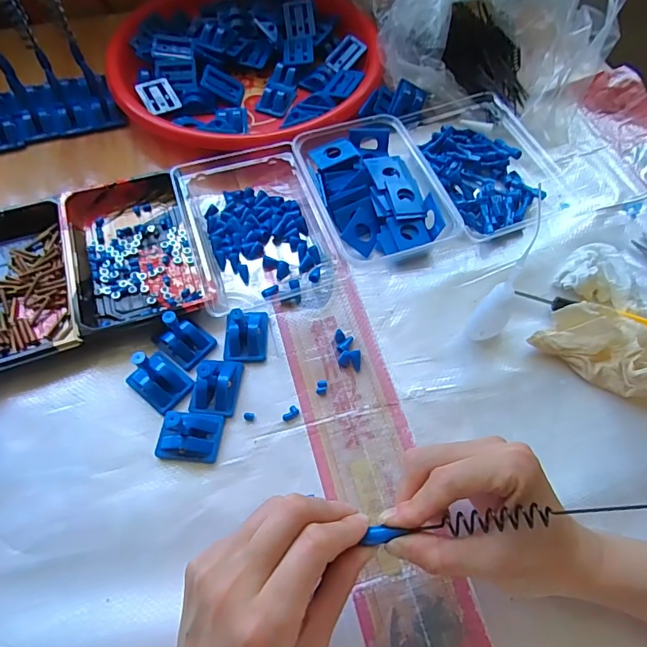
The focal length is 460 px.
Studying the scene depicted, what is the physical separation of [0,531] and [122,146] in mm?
373

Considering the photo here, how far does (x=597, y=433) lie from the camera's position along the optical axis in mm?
334

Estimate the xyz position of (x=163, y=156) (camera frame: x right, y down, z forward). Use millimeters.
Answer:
(-168, -178, 498)

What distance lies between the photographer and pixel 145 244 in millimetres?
436

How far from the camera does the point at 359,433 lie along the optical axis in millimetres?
343

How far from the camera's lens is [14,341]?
393 mm

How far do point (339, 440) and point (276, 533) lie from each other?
0.122 m

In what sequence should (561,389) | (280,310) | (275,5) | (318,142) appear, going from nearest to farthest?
(561,389) < (280,310) < (318,142) < (275,5)

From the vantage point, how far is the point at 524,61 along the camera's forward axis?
0.514 meters

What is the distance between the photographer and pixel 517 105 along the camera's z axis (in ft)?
1.587

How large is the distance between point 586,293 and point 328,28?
43.4 centimetres

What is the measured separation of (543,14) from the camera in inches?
19.38

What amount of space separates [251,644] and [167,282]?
297mm

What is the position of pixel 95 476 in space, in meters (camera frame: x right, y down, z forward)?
(-0.162, 0.109, 0.341)

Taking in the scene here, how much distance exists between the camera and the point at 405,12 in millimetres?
487

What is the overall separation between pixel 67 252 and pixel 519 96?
48.1 centimetres

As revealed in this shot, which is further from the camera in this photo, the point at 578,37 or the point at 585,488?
the point at 578,37

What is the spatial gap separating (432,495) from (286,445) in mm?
132

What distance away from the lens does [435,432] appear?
342 mm

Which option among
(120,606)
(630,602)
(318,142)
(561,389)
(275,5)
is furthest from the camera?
(275,5)

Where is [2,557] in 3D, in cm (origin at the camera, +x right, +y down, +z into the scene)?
(-21.0, 15.4, 31.9)

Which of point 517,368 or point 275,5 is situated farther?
point 275,5

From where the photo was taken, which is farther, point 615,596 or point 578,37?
point 578,37
